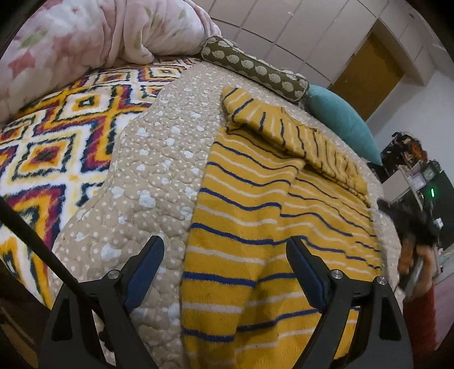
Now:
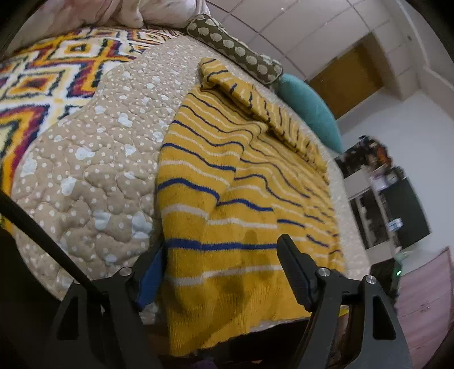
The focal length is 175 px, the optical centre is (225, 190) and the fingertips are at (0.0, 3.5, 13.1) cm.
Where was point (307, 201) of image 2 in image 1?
[349, 240]
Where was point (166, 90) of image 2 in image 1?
[189, 144]
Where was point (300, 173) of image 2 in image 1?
[341, 207]
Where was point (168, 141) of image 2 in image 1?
[198, 220]
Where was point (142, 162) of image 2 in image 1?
[172, 251]
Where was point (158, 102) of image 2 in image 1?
[181, 163]
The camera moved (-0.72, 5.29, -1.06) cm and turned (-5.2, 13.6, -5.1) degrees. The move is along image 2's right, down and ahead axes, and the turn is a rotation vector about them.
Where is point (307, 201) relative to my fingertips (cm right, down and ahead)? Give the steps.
Same point in image 1: (349, 240)
Lens distortion: too large to triangulate
Estimated depth ≈ 27.7 cm
Right of the camera ≈ 14.1 cm
Down from the camera ≈ 1.9 cm
From the fingertips = (right, down, depth) - fingertips = (14.1, 1.9, 27.7) - (0.0, 3.5, 13.1) = (14.1, -1.6, 14.6) cm
Between the fingers? no
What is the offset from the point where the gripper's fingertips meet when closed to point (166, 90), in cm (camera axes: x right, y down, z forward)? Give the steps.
Same point in image 1: (189, 144)
Lens distortion: too large to triangulate
Estimated depth ≈ 20.2 cm
Right of the camera ≈ -8.1 cm
Down from the camera ≈ -13.7 cm
From the fingertips = (right, down, depth) - fingertips = (-8.1, -13.7, 20.2) - (0.0, 3.5, 13.1) = (-8.1, -17.2, 7.1) cm
Between the fingers? no
